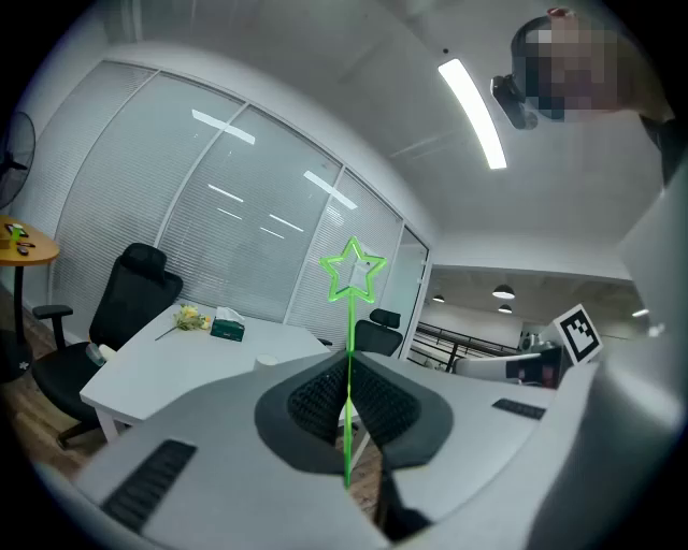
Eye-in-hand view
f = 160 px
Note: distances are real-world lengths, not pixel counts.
Distance (the spot at pixel 459,295, the spot at pixel 410,196) ... 4.63 m
range to the spot at pixel 395,240 ... 2.04 m
camera distance difference the spot at pixel 459,295 vs the spot at pixel 376,146 ... 3.31 m
nearer the camera, the spot at pixel 410,196 or the spot at pixel 384,139 ... The spot at pixel 384,139
the spot at pixel 295,304 z distance from camera ... 1.32 m
the spot at pixel 428,156 distance from lens ... 1.83 m
